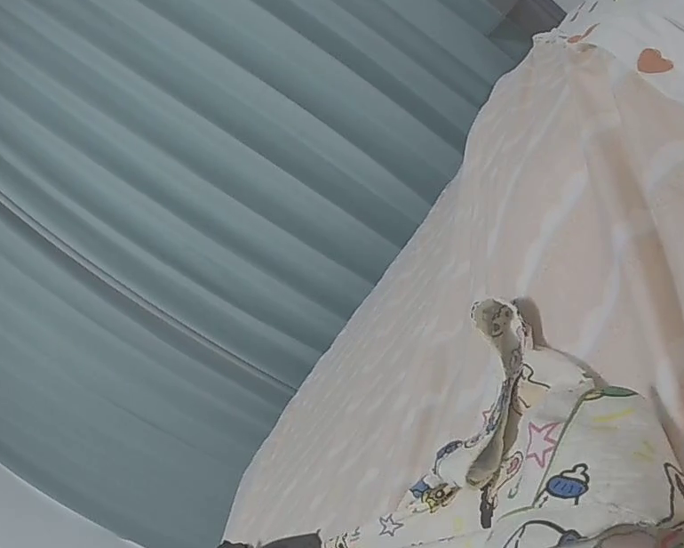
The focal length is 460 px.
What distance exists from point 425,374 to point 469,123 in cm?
122.8

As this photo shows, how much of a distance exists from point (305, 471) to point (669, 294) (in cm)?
81.8

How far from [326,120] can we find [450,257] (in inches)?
43.08

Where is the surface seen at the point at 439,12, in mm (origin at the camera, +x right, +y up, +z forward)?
(265, 871, 1414)

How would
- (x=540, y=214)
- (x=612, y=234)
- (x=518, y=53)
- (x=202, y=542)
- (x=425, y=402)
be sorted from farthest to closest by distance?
(x=202, y=542) → (x=518, y=53) → (x=425, y=402) → (x=540, y=214) → (x=612, y=234)

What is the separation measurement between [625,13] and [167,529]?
305.7cm

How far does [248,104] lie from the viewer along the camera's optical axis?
1.61m

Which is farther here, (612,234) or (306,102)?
(306,102)

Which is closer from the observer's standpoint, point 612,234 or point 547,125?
point 612,234

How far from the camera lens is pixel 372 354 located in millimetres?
879

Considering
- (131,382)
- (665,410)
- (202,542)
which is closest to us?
(665,410)

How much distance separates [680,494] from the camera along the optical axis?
0.13 m

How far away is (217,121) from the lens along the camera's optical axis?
5.406 feet

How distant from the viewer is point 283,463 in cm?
116.3

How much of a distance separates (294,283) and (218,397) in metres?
0.67

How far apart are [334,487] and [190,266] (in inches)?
54.75

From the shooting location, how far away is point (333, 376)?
115.7cm

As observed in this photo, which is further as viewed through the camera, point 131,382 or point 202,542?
point 202,542

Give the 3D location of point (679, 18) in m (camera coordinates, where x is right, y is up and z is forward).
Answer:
(0.209, 0.183, 0.230)

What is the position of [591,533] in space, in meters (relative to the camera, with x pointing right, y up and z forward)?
(0.080, -0.092, 0.128)

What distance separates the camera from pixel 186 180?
1.75 metres

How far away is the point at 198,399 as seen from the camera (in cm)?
211.8

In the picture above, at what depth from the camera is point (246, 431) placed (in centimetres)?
214.7
